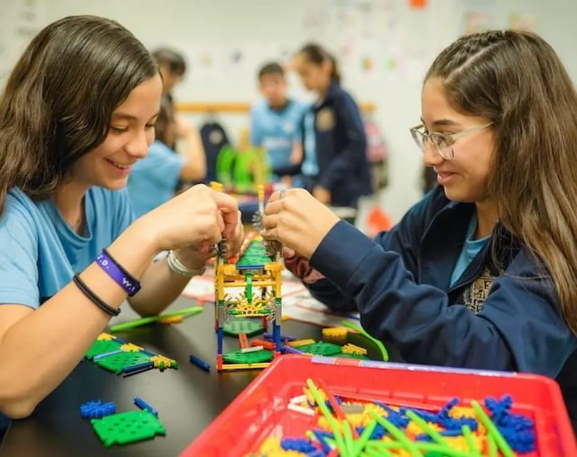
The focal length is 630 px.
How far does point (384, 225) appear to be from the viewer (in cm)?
450

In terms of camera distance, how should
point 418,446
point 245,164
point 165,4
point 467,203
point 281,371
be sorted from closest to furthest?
point 418,446 < point 281,371 < point 467,203 < point 245,164 < point 165,4

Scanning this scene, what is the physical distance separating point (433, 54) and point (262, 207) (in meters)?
3.48

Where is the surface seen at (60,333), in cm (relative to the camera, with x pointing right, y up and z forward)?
(-28, -13, 77)

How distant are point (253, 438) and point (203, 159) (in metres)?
3.39

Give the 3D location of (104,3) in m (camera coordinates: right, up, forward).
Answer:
(-1.23, 1.50, 4.17)

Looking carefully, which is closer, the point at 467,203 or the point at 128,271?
the point at 128,271

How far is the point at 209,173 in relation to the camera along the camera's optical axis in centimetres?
445

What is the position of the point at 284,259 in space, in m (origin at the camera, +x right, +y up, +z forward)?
(-0.01, -0.06, 1.12)

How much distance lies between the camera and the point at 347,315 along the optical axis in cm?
114

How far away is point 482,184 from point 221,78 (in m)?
3.71

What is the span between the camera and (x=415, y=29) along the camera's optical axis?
4.24 metres

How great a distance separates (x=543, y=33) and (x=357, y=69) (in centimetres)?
124

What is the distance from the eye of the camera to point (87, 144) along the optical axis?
1.00 meters

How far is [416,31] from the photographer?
13.9 feet

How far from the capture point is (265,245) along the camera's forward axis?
979mm

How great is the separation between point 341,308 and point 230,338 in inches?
9.6

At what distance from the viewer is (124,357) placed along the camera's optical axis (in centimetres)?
92

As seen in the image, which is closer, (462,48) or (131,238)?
(131,238)

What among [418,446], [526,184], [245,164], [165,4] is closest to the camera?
[418,446]

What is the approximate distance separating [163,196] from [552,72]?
185 cm

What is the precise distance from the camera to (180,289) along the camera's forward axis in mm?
1127
